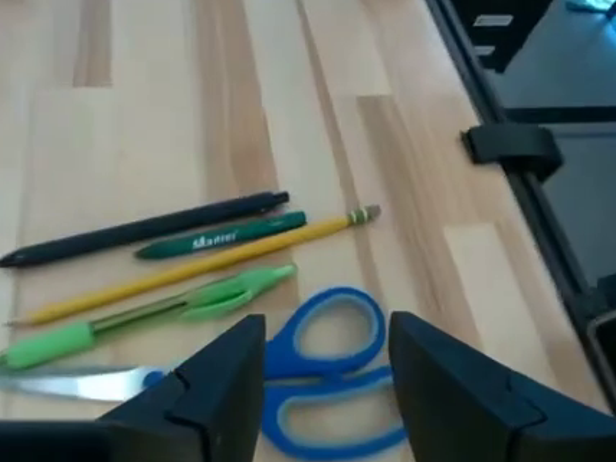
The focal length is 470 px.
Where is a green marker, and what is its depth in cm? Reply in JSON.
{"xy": [220, 241], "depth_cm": 23.8}
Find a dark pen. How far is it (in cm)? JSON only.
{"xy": [143, 231], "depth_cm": 23.5}
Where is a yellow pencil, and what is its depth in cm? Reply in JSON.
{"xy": [200, 269], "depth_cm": 23.1}
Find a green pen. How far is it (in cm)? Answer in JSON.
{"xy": [148, 313], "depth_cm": 21.7}
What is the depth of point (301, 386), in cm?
20.5
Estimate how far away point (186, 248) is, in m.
0.234
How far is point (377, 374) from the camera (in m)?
0.214
